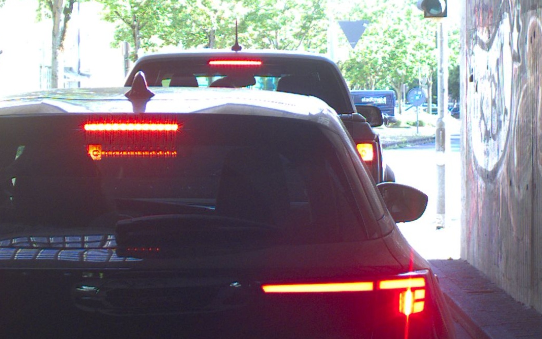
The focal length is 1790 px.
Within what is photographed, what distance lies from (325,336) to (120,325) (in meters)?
0.50

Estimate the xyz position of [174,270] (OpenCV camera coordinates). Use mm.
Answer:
(-236, 245, 4404)

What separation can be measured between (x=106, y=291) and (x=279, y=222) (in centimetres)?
50

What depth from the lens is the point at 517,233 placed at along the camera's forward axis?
13333mm

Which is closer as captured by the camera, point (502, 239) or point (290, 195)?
point (290, 195)

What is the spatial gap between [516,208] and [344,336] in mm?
9082

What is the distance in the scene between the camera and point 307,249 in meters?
4.54

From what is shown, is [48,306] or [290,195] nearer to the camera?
[48,306]

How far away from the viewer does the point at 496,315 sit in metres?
12.0

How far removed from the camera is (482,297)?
42.7ft

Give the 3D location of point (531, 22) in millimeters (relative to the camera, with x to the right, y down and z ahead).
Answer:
(1844, -1032, 12615)

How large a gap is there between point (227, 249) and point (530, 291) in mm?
8486

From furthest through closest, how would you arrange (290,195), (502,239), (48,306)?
(502,239) > (290,195) > (48,306)

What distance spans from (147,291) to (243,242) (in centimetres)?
26

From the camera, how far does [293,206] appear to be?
4610mm

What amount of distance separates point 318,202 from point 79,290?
703 mm

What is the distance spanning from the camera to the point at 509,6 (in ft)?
44.8

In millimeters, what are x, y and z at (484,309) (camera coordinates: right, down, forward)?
(1476, 958, 12366)

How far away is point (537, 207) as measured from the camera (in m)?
12.3

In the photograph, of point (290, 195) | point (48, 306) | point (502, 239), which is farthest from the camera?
point (502, 239)

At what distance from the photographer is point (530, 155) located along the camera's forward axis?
12.7 metres

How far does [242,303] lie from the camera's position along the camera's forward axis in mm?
4345
